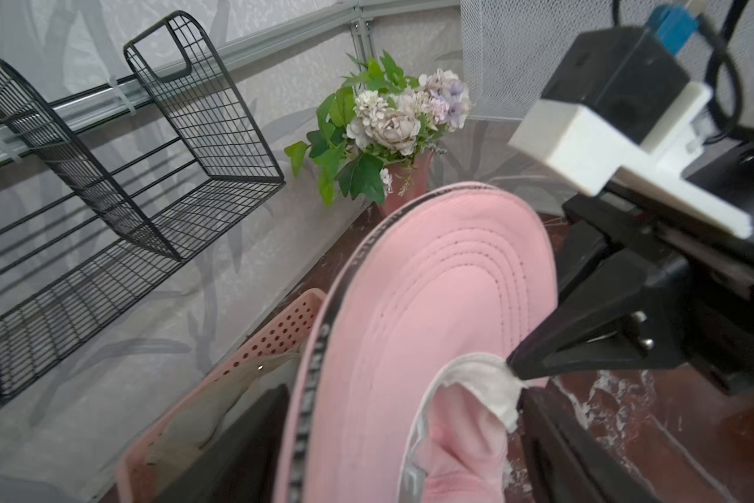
* **lateral correction for the pink basket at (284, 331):** Left by 19.0 cm.
* **the pink basket z distance from camera:** 48.1 cm.
